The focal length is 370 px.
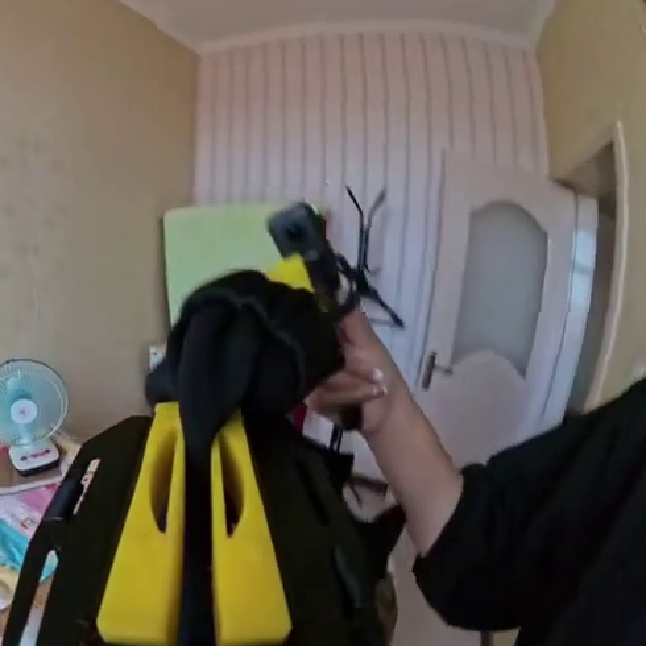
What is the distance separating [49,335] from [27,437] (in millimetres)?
689

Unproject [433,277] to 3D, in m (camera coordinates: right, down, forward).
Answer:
(0.754, -0.322, 2.574)

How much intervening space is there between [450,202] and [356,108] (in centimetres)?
94.8

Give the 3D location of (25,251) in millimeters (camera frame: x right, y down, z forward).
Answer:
(-1498, -471, 1531)

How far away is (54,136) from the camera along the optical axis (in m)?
1.62

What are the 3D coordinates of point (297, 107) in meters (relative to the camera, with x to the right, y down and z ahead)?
(-0.094, -1.655, 2.694)

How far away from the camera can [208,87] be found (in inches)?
109.17

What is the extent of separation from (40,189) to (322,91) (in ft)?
6.88

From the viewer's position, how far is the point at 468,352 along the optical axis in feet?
8.34

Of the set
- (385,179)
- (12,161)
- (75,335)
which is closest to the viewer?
(12,161)

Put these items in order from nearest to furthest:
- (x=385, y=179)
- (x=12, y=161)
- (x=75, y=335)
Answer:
1. (x=12, y=161)
2. (x=75, y=335)
3. (x=385, y=179)

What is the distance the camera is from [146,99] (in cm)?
230.6

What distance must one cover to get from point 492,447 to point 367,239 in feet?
5.60

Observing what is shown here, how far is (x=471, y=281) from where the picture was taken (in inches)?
98.34

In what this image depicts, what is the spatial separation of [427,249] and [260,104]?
1.66 m

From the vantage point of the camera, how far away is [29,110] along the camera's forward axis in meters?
1.43

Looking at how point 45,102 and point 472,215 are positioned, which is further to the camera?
point 472,215

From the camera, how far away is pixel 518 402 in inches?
99.43

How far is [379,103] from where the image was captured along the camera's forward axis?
2.59 m

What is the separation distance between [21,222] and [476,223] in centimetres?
270.7

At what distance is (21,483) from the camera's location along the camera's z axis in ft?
3.81

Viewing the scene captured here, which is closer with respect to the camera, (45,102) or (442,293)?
(45,102)
